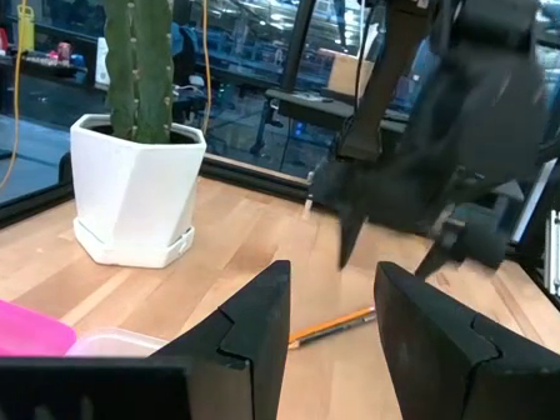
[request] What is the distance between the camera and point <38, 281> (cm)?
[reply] 38.2
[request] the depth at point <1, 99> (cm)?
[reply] 362.7
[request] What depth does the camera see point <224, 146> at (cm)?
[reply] 358.1
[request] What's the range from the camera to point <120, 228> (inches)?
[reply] 16.6
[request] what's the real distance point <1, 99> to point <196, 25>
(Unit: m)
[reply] 1.884
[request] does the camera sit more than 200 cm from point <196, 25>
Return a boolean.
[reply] true
